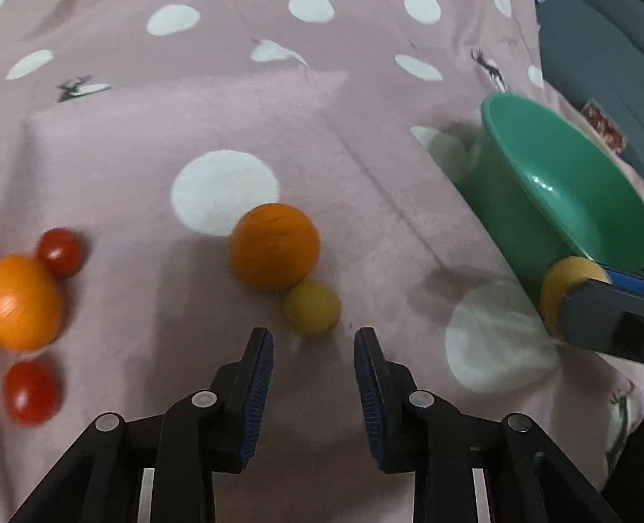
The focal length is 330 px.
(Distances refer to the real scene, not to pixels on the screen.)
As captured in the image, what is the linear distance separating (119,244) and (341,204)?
135mm

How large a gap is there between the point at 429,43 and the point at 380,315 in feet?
1.586

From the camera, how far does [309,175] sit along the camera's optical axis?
21.3cm

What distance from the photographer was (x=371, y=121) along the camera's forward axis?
0.229 m

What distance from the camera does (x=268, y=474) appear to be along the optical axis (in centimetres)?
12.0

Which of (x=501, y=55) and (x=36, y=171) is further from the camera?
(x=501, y=55)

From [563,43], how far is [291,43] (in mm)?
660

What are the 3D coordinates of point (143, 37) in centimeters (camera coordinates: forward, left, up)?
(28.8, 21.5, 26.8)

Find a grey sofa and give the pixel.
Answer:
(642,44)

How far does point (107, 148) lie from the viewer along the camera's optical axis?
0.184 metres

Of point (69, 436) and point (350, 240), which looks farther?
point (350, 240)

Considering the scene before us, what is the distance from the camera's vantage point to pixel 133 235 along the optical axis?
0.548 feet

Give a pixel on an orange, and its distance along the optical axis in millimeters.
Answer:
(274,245), 143 millimeters

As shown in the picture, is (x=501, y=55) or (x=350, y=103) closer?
(x=350, y=103)

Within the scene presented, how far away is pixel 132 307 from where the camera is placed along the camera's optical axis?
0.479 feet

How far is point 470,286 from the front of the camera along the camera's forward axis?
0.553ft

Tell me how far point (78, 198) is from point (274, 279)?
14.3 centimetres

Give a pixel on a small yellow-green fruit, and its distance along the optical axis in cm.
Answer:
(312, 306), 14.9 cm

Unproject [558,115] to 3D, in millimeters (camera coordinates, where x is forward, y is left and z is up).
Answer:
(230, -224, 135)

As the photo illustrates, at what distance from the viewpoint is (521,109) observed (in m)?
0.229
